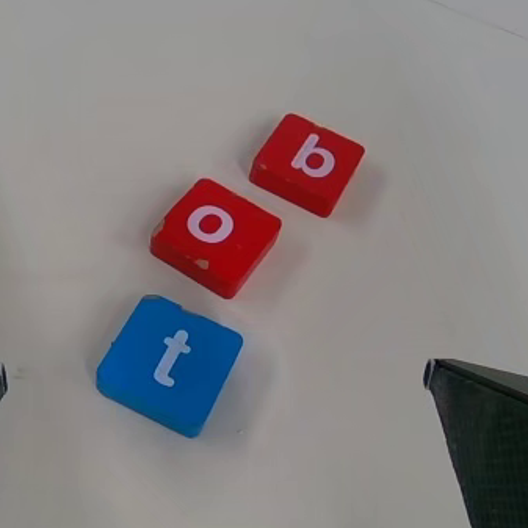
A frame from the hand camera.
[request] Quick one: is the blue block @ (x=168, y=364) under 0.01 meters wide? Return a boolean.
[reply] false
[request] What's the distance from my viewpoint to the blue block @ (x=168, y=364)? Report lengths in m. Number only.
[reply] 0.165
